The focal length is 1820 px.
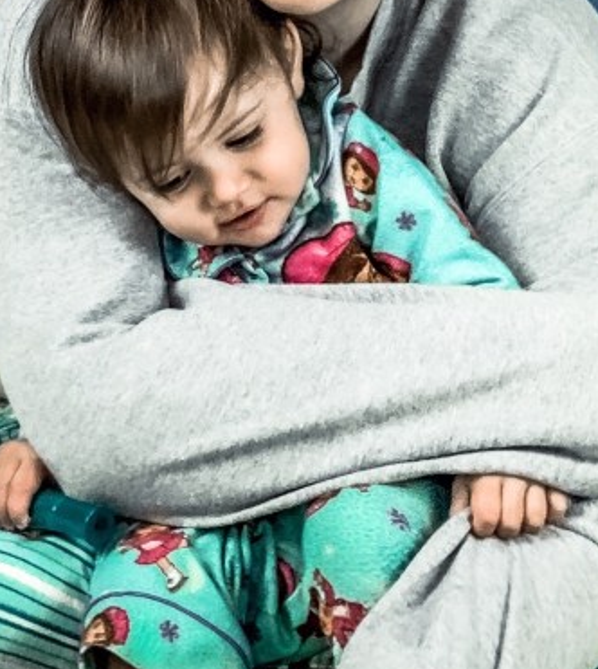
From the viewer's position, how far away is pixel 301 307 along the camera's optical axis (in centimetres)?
123

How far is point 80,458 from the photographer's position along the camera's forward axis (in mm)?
1250

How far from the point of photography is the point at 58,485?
134cm

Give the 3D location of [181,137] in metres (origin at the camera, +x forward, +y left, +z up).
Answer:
(1.25, 0.08, 0.14)

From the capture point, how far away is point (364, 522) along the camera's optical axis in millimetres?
1184

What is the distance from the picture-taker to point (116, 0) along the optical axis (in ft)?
4.15

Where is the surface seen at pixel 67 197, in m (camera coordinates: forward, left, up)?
(1.34, 0.17, 0.10)

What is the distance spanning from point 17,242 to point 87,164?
0.26 ft

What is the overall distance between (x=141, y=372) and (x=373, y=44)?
1.37 feet

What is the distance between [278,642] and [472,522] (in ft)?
0.56

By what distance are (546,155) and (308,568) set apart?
42 cm

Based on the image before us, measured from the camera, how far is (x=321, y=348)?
1212 mm

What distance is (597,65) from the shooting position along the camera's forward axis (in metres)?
1.50

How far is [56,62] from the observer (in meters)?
1.29

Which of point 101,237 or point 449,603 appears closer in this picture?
point 449,603

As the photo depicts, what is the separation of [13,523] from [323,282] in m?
0.28

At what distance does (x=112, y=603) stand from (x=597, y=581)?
0.31 m

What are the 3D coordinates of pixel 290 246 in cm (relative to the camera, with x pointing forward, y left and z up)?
(134, 1, 7)

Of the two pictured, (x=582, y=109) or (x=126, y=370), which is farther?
(x=582, y=109)

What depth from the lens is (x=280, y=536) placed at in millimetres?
1257

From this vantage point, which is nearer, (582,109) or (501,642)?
(501,642)
